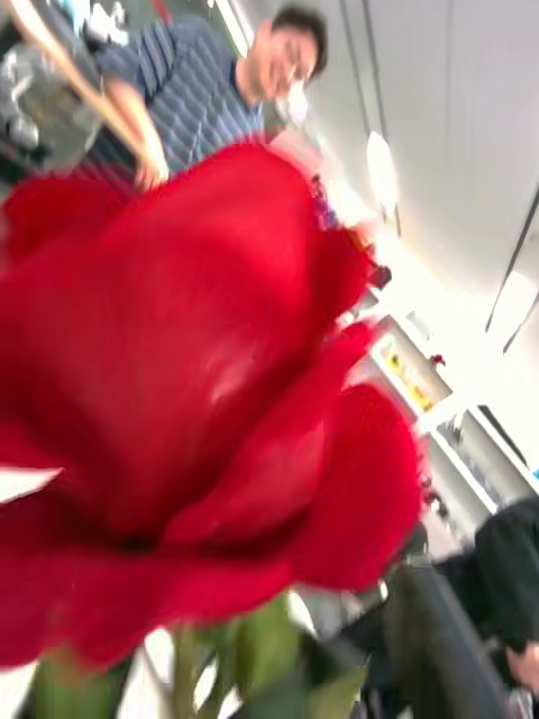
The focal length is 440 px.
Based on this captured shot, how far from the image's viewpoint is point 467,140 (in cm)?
324.6

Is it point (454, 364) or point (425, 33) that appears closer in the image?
point (425, 33)

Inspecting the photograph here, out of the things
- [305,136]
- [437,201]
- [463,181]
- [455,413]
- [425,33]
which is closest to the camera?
[425,33]

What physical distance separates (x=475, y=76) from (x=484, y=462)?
3.416m

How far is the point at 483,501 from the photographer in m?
4.281

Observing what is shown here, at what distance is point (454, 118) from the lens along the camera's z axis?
3219 millimetres

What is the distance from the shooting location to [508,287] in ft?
12.491

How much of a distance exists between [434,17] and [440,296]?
2.916m

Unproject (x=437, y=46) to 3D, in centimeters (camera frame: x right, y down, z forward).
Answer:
(115.4, -212.9, 295.3)

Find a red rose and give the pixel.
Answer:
[191, 383]

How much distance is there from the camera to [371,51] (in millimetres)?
3587

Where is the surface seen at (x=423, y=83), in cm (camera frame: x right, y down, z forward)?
(118.2, -208.9, 329.0)

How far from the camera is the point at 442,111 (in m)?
3.288

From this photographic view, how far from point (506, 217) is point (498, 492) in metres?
2.627

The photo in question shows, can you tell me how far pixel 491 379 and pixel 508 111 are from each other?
2.835m

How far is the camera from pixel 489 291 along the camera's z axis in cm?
420.6

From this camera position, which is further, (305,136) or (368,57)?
(305,136)

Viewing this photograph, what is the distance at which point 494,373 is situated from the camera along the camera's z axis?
4791 mm
